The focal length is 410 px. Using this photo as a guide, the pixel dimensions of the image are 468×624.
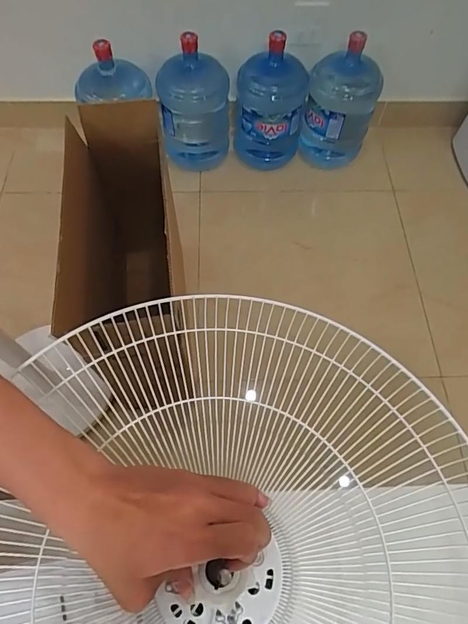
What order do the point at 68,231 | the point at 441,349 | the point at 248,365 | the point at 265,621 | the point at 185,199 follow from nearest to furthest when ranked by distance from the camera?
1. the point at 265,621
2. the point at 248,365
3. the point at 441,349
4. the point at 68,231
5. the point at 185,199

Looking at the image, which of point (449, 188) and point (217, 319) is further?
point (449, 188)

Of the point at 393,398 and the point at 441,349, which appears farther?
the point at 441,349

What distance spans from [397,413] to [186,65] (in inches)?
55.48

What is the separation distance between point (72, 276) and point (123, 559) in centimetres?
149.4

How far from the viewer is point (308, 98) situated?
1506 mm

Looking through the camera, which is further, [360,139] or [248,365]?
[360,139]

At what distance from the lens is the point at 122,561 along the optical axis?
276mm

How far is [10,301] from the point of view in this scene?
6.115 ft

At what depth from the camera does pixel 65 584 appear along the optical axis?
345 mm

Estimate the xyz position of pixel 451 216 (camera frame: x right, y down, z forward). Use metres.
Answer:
(0.838, -0.365, 1.579)

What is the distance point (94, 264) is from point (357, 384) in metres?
1.393

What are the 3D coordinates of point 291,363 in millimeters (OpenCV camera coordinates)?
(57, 51, 406)

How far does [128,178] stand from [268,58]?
23.46 inches

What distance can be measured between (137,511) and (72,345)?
0.515 feet

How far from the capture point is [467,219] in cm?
158.3

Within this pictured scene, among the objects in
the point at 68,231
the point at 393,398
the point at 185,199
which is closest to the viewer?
the point at 393,398

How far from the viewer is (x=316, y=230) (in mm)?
1525

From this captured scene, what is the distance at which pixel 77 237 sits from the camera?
150.4 cm

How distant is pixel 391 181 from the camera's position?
155.3 centimetres

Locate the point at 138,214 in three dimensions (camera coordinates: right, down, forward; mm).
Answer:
(-328, -334, 1409)

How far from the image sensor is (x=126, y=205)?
137.2 centimetres

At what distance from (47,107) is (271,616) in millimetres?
1893
